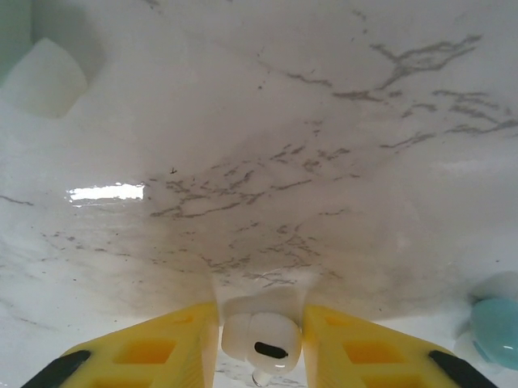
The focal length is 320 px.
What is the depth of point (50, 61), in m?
0.052
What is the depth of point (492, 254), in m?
0.079
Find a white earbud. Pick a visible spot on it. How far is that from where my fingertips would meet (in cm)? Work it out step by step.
Where the fingertips would meet: pixel (260, 317), depth ≈ 9.3 cm
White earbud: pixel (265, 339), depth ≈ 8.5 cm
Forward = object depth − fingertip depth = 8.5 − 9.3 = -0.8 cm
Right of the fingertips ≈ 0.1 cm
Down from the fingertips ≈ 0.3 cm
Distance = √(forward² + right² + down²) = √((-0.8)² + 0.1² + 0.3²) = 0.9 cm
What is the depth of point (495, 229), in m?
0.075
